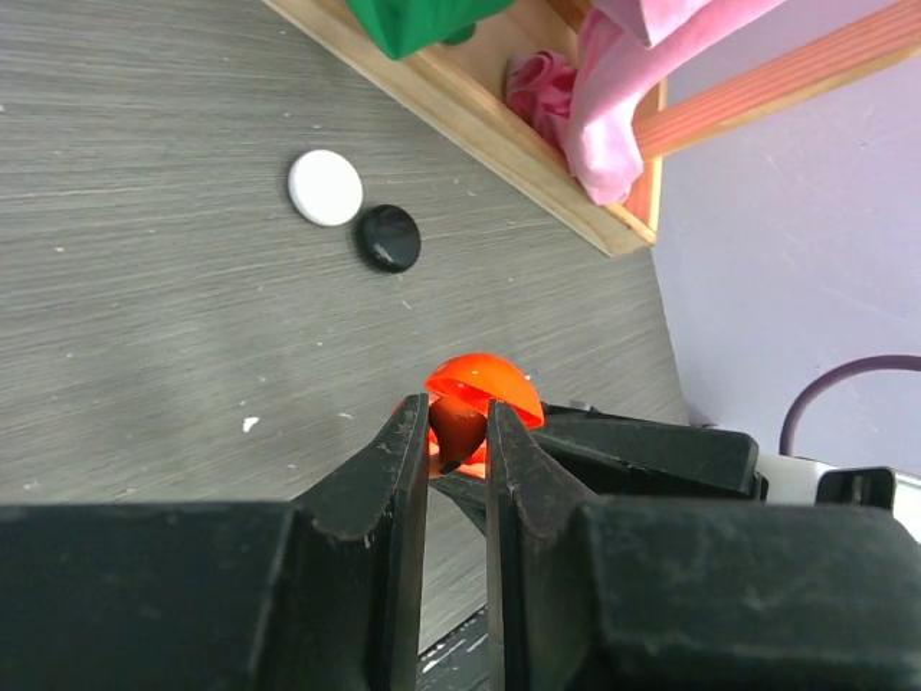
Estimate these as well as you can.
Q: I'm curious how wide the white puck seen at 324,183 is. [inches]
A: 1.9 inches.
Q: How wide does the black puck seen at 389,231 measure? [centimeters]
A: 4.8 centimeters.
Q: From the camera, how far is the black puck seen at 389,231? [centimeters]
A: 39.1 centimeters.
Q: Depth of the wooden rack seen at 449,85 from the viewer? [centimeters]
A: 40.8 centimeters.
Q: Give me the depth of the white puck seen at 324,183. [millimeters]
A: 362 millimeters.
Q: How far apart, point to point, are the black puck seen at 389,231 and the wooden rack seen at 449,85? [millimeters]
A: 118 millimeters.
